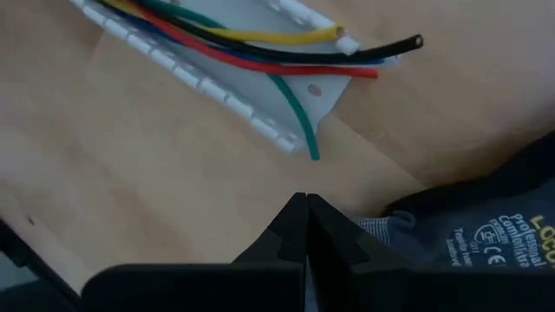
1. Quick one: fingertip distance to the dark glove near column 486, row 234? Roughly is fine.
About 85 mm.
